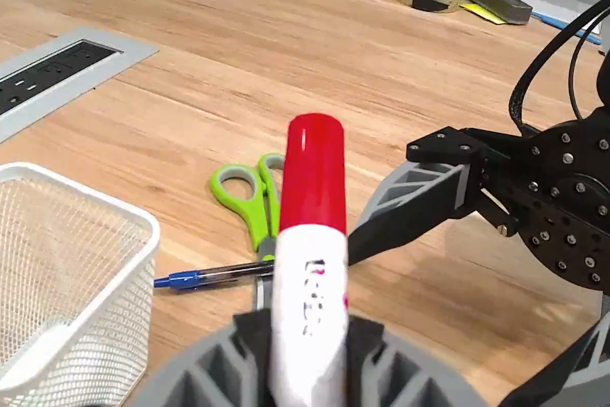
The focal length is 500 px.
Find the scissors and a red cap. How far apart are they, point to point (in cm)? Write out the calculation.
Scissors: at (258, 209), depth ≈ 37.7 cm
Red cap: at (313, 198), depth ≈ 12.2 cm
Gap in the image plane ≈ 4.3 cm
Depth gap = 37.7 - 12.2 = 25.5 cm
Total distance = sqrt(gap in the image plane^2 + depth gap^2) = sqrt(4.3^2 + 25.5^2) = 25.9 cm
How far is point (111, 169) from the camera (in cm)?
40.6
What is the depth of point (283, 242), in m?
0.118
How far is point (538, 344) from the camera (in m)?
0.326
